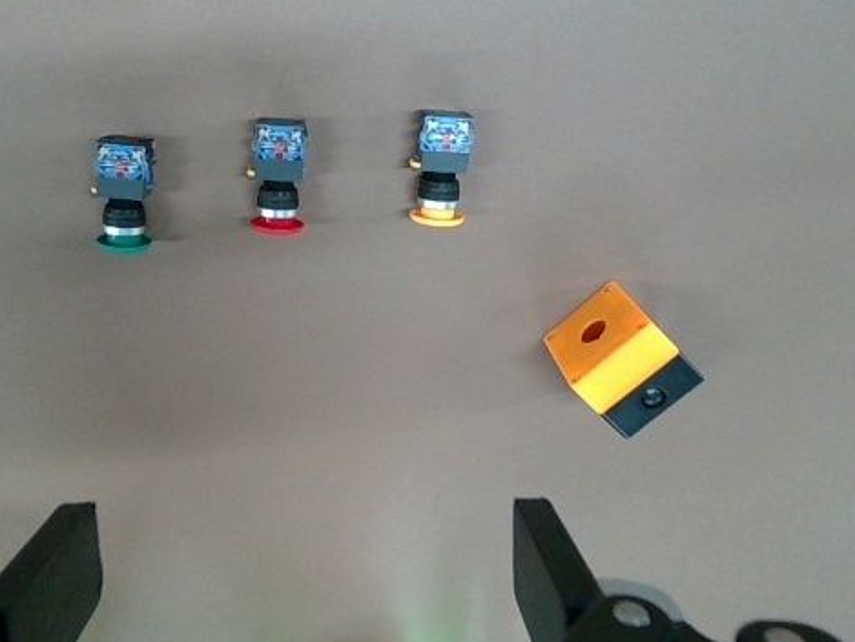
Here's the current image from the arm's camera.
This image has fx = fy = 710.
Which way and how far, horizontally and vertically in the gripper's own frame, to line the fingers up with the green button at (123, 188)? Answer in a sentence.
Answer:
It's 14.2 centimetres to the left and 6.9 centimetres up in the gripper's frame.
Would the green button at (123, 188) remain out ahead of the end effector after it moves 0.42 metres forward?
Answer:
No
